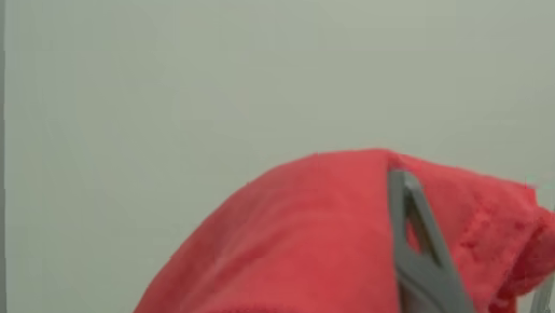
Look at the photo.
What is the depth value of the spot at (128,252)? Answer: 63.6cm.
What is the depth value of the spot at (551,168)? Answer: 97.6cm.
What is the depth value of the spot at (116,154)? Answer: 60.0cm.
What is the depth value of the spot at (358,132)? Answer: 73.0cm.
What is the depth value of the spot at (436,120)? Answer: 79.3cm.
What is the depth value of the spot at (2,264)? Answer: 58.2cm.
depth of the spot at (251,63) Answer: 63.3cm.
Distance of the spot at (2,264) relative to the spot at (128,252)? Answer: 11.9cm.
